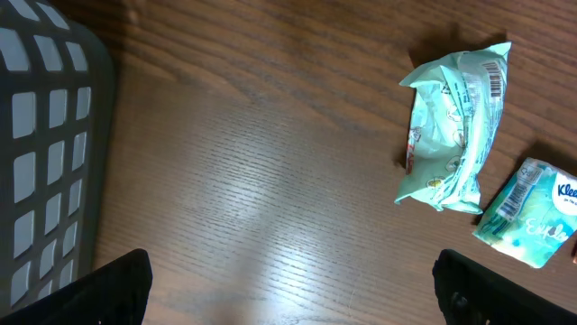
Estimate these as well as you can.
> Which is at less depth: the tissue pack at [529, 215] or the grey basket at [45, 143]? Reply in plain English.
The grey basket is in front.
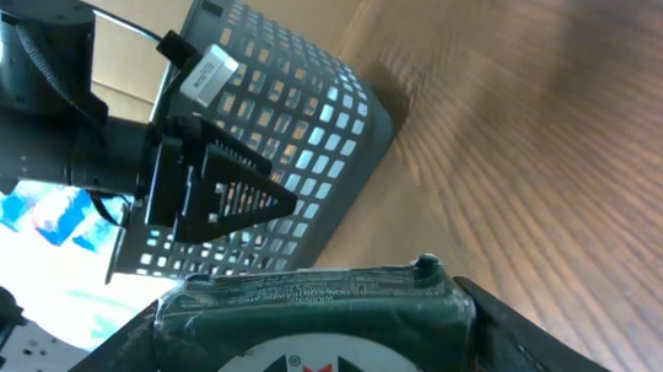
> Which is at less depth: the dark green packet at [319, 328] or the point at [166, 131]? Reply in plain English.
The dark green packet at [319, 328] is in front.
